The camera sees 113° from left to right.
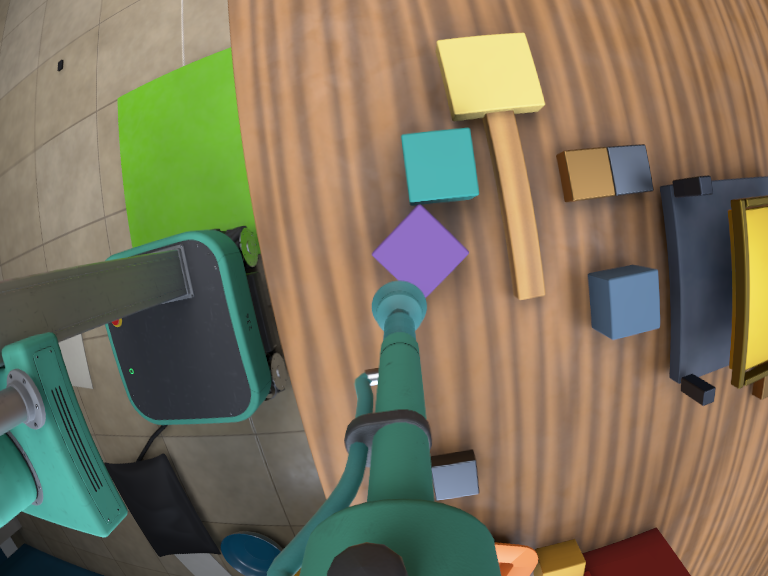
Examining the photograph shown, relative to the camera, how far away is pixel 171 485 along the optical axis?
128.7 centimetres

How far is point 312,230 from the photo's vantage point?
0.381 meters

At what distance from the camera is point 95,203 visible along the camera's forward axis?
3.954 ft

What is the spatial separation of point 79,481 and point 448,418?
0.531m

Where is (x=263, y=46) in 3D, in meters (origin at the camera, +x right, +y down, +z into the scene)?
(-0.131, -0.263, 0.354)

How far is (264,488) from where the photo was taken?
4.349ft

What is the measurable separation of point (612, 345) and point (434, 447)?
22.9cm

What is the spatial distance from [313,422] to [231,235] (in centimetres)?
79.8

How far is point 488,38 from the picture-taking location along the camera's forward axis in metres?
0.311

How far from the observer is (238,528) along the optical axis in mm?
1376

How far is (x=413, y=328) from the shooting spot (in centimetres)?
19.1

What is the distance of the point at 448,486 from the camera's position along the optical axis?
0.388 meters

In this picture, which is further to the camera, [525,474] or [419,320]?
[525,474]

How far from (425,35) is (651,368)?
0.448 m

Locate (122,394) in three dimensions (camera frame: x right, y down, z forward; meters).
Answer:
(-1.081, 0.440, 1.318)

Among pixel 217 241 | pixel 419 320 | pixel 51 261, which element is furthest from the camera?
pixel 51 261

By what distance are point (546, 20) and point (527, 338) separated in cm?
34.8

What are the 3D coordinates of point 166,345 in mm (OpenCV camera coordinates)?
(-614, 162, 975)

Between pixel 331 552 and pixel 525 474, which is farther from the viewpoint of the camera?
pixel 525 474

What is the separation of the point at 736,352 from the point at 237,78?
0.582 meters

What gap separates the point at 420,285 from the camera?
0.331m

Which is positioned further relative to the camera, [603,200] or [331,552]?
[603,200]

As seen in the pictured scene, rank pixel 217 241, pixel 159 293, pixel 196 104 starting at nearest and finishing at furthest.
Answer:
1. pixel 159 293
2. pixel 217 241
3. pixel 196 104
